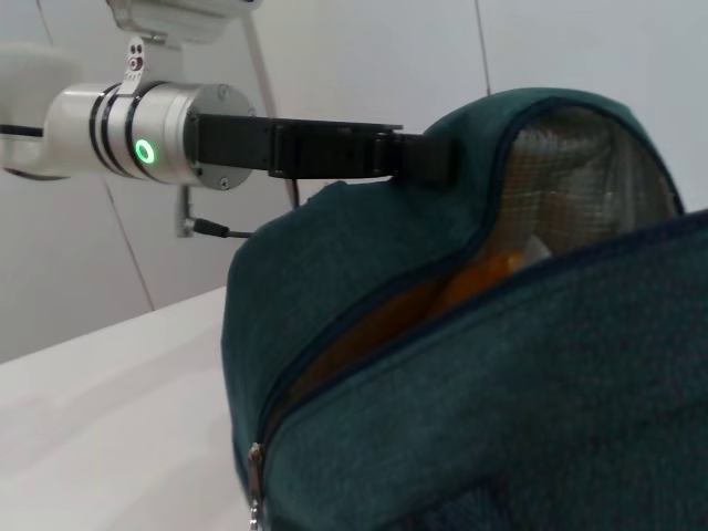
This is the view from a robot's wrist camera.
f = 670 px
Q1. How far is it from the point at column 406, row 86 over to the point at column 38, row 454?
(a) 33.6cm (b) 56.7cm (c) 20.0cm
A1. b

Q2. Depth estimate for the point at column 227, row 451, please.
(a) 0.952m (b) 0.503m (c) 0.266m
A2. b

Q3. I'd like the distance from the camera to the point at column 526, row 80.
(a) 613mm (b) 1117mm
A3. a

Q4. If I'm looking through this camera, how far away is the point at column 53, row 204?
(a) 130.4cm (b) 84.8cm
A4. a

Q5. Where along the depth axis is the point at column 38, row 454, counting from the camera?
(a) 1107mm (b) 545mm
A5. b

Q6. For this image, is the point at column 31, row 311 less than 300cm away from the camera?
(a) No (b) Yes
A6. b

